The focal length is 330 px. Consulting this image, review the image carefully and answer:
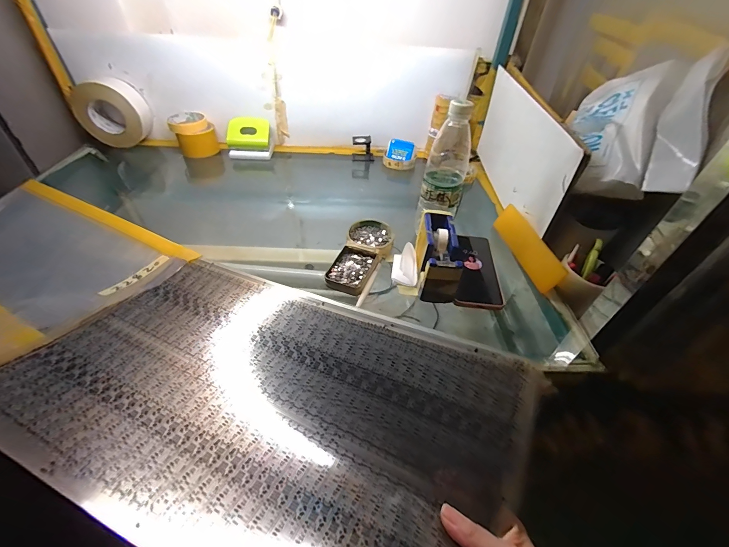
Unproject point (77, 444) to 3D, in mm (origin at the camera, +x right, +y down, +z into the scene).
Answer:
(-257, 154, 294)

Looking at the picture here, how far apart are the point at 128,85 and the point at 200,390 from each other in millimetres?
789

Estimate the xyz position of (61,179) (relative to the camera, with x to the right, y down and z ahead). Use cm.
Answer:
(-72.1, -22.4, 78.0)

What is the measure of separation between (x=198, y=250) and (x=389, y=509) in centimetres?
65.0

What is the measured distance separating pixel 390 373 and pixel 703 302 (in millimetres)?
367

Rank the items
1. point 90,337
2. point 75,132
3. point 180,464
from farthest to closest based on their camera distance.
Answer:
point 75,132 → point 90,337 → point 180,464

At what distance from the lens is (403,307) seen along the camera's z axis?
28.12 inches

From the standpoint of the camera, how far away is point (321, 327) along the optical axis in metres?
0.422

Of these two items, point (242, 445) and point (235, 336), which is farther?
point (235, 336)

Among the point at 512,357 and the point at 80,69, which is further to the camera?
the point at 80,69

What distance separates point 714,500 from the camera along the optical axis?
0.721m

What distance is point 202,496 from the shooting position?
270mm

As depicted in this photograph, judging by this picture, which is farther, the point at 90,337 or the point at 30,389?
the point at 90,337

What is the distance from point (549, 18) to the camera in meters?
0.841

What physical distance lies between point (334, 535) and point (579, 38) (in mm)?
1010

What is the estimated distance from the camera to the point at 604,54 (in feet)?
2.076

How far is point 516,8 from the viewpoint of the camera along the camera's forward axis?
672mm

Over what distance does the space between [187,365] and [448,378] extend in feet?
0.989

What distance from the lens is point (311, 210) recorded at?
3.413 feet

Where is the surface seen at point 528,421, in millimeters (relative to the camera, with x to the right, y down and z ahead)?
(154, 139, 307)

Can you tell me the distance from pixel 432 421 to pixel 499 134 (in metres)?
0.678

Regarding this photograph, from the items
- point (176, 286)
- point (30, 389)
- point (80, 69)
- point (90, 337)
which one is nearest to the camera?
point (30, 389)

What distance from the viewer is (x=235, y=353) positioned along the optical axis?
405mm
